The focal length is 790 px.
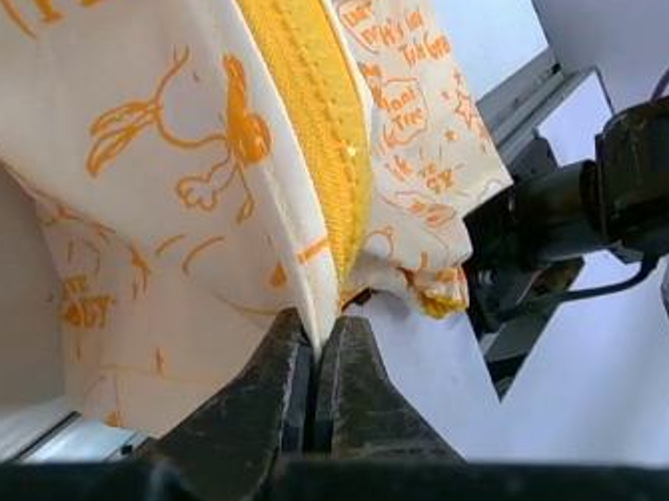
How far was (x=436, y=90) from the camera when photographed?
47.6 cm

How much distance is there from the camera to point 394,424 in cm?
9.1

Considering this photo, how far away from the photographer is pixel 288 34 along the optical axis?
145 millimetres

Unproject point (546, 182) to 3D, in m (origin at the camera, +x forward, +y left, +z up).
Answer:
(0.520, -0.142, 0.045)

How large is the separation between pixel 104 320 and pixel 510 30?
49.5cm

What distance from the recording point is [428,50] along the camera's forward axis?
48.0 centimetres

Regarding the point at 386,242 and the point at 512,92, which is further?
the point at 512,92

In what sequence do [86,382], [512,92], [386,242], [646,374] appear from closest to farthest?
[86,382], [386,242], [512,92], [646,374]

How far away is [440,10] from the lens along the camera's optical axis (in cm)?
54.7

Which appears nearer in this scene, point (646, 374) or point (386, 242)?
point (386, 242)

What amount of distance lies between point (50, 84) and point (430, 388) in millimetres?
300

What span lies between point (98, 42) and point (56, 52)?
12 millimetres

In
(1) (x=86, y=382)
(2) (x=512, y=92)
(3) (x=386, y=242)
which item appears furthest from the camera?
(2) (x=512, y=92)

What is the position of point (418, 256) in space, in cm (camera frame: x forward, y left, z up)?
(34.3, -3.7, -0.3)

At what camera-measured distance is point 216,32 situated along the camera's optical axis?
130 mm

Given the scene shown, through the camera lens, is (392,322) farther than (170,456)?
Yes

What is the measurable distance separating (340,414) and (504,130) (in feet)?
1.724

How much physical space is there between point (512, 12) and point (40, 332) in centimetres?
51.0

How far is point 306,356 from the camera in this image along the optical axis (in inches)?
4.72

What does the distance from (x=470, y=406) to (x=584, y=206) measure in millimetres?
147

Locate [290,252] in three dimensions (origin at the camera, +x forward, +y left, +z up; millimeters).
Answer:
(131, 7, 0)

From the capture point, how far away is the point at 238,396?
102 mm

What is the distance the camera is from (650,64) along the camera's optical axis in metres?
0.733
